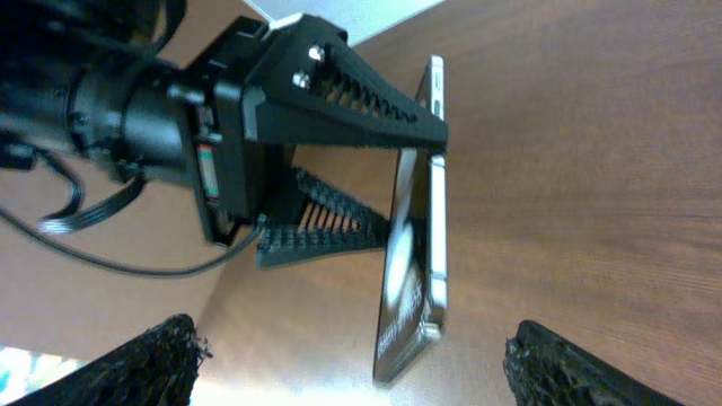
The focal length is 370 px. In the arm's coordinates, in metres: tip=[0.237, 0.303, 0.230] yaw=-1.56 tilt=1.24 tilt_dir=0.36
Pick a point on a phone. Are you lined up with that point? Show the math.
Phone: at (414, 293)
Where the gripper would land if it went straight down: (415, 355)
Gap right in the image ≈ 0.001 m
Gap up in the image ≈ 0.019 m
Image right, in the arm's axes = (cos(yaw), sin(yaw)) = (cos(-1.56), sin(-1.56)) = (0.011, -1.000)
Image up, in the arm's axes = (-sin(yaw), cos(yaw)) = (1.000, 0.011)
Move = gap right * image right + gap up * image up = 0.001 * (0.011, -1.000) + 0.019 * (1.000, 0.011) = (0.019, -0.001) m
Target = tip + move = (0.237, 0.303) + (0.019, -0.001) = (0.256, 0.302) m
Length of the move = sqrt(0.019^2 + (-0.001)^2) = 0.019 m
Lined up (within 0.02 m)? 0.019 < 0.02, so yes
